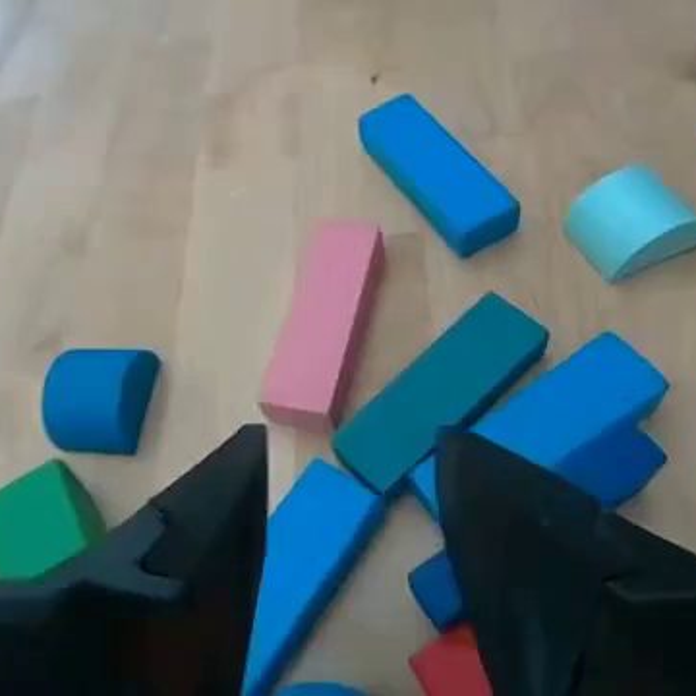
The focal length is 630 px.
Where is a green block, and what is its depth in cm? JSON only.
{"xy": [470, 366], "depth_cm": 19.0}
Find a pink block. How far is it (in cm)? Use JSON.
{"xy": [306, 377], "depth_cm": 20.0}
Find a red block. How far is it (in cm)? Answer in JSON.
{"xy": [461, 667], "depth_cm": 14.7}
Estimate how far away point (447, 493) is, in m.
0.102
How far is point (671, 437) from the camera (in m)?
0.181
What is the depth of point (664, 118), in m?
0.239
